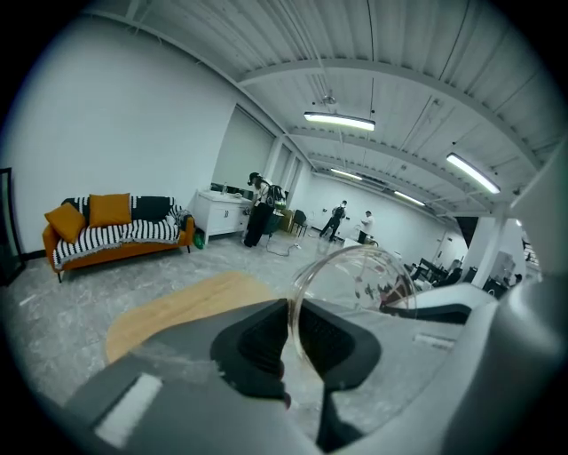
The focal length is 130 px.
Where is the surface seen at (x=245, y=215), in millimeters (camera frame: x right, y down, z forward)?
(-817, -312, 2544)

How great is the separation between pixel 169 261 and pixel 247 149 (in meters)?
2.551

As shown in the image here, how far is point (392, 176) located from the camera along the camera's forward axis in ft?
10.837

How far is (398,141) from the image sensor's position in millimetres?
1792

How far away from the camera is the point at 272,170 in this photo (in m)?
3.380

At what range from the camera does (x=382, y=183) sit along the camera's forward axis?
3.914 metres

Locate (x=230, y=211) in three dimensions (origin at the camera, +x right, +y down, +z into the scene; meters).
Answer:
(-0.971, -0.349, 2.174)

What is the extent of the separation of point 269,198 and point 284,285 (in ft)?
4.469

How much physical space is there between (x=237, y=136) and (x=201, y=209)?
1585 mm

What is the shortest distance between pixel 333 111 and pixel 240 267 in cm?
276.1

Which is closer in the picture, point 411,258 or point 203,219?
point 203,219

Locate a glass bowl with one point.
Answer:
[355, 280]

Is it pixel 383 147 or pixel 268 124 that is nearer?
pixel 383 147

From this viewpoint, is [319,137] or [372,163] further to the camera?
[372,163]

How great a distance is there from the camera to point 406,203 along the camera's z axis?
3.859 meters

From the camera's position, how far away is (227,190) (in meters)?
2.615

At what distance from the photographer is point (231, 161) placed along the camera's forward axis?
236.7 centimetres

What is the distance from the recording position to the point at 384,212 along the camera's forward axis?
14.253ft
